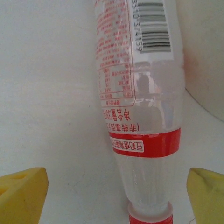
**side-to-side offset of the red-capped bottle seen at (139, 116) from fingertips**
Right: 1.2 centimetres

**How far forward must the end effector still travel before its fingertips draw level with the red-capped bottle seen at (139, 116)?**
About 1.8 centimetres

